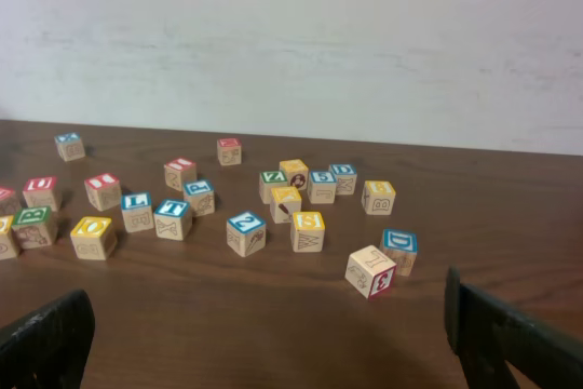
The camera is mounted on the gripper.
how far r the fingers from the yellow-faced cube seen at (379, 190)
Looks like 0.34 m.

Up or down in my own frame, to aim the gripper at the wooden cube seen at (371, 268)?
To aim directly at the wooden cube seen at (371, 268), the end effector must shift, in its own frame, down.

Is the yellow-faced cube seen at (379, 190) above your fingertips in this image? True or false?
True.

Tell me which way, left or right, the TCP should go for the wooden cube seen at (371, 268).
The wooden cube seen at (371, 268)? right.

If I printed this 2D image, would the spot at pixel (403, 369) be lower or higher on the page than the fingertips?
The spot at pixel (403, 369) is lower in the 2D image.

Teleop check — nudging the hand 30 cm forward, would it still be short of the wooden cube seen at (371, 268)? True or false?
false

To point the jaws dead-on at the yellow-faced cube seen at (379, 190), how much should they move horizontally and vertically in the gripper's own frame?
It's 0.13 m to the right and 0.10 m down in the gripper's frame.

